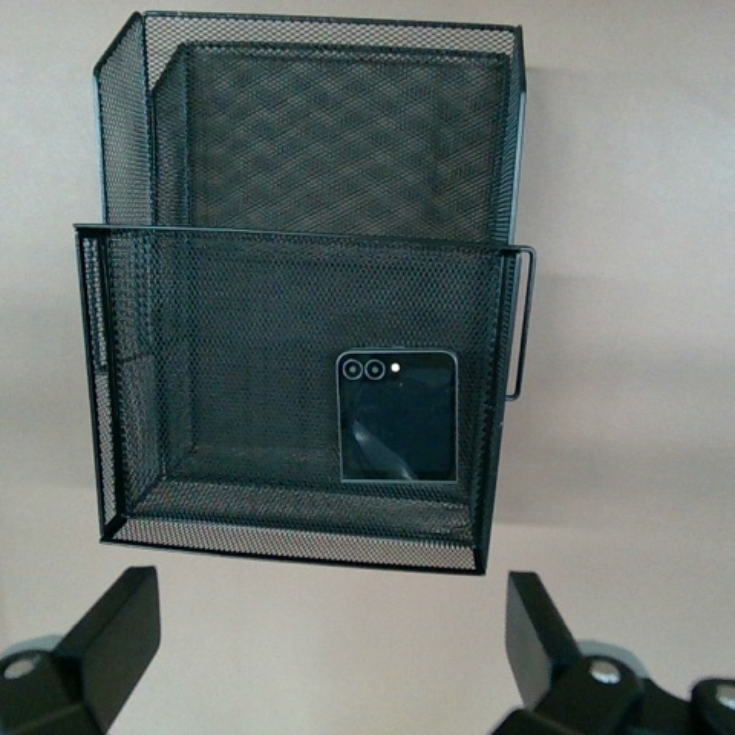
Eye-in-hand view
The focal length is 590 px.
The side-to-side move that centers the gripper on the black flip phone at [395, 394] is 23 millimetres to the right.
The gripper, to aim squarely at the black flip phone at [395, 394], must move in the image up.
Relative to the camera, the black flip phone at [395, 394] sits at a depth of 350 millimetres.
